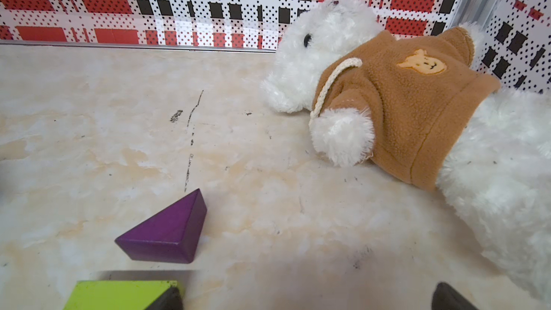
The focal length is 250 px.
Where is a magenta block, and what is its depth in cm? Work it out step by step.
Position in the image: (162, 240)
Opposite edges: (156, 213), (186, 263)
Span in the image = √((186 - 156)² + (263 - 213)²) = 58 px
Actual span ≈ 3.7 cm
Distance = focal length · actual span / span in the image = 250 · 3.7 / 58 = 15.9 cm
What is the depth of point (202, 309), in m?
0.159
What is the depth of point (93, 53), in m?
0.354
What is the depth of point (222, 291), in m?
0.167
